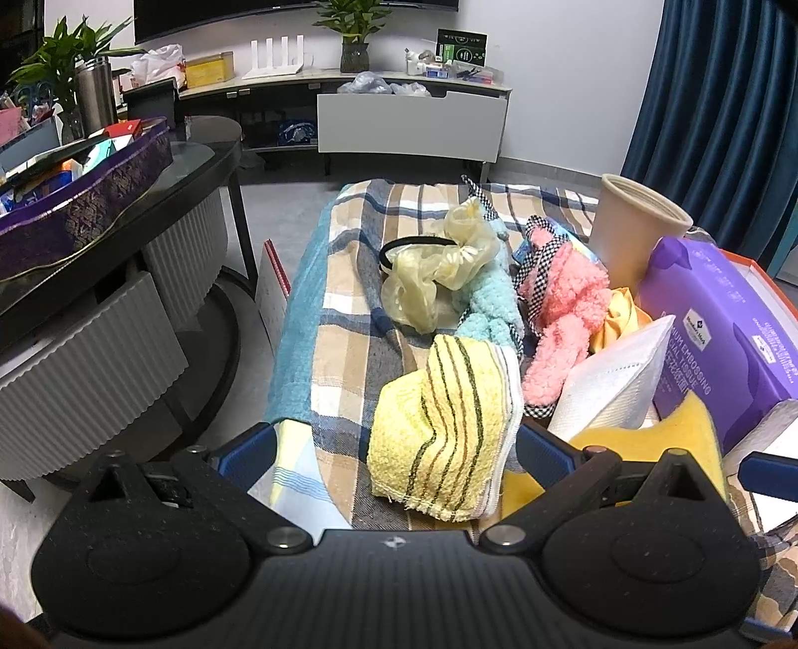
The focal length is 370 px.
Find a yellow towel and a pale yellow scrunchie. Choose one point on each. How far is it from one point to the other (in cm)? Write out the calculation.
Yellow towel: pixel (442, 431), depth ≈ 15.0 cm
Pale yellow scrunchie: pixel (624, 316), depth ≈ 23.4 cm
Offset in the image plane ≈ 15.6 cm
Depth offset = 23.4 - 15.0 = 8.4 cm
Straight-line distance = sqrt(offset in the image plane^2 + depth offset^2) = sqrt(15.6^2 + 8.4^2) = 17.7 cm
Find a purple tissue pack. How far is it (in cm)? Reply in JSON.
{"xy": [688, 287], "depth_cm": 18.5}
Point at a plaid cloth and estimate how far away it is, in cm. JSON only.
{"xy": [361, 352], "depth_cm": 24.3}
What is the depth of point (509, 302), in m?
0.240
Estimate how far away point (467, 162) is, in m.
1.511
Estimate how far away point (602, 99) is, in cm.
129.3
